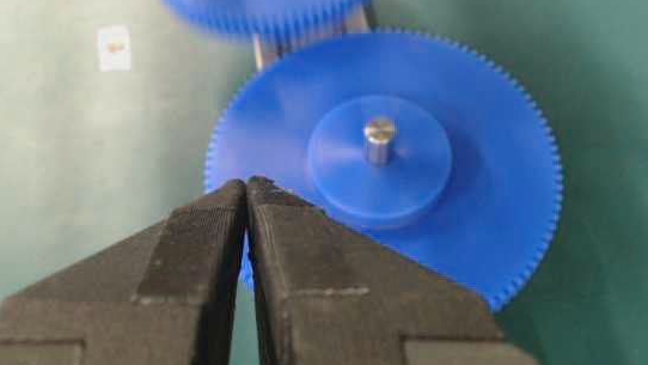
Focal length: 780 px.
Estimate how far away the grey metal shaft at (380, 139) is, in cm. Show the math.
Real span ≈ 2.0 cm
Edge pixels: (380, 116), (380, 164)
Span in pixels = 164 - 116 = 48 px
Depth = focal length · real span / span in pixels = 780 · 2.0 / 48 = 32.5 cm
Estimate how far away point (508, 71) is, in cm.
40.4
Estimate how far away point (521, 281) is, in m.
0.296
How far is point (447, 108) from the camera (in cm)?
33.6
